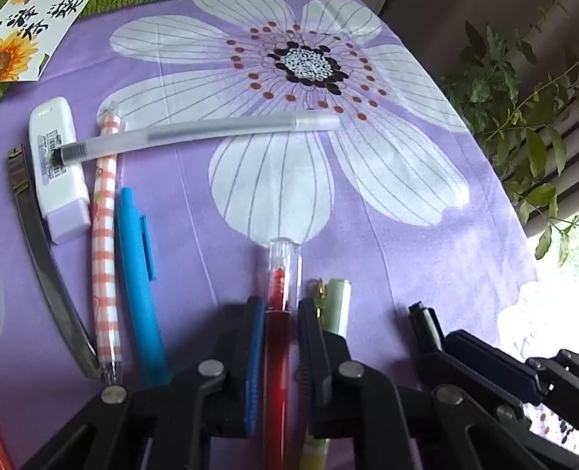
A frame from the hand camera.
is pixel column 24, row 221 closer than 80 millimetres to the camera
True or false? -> false
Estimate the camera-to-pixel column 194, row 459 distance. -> 50 millimetres from the camera.
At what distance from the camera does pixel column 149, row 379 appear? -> 103 millimetres.
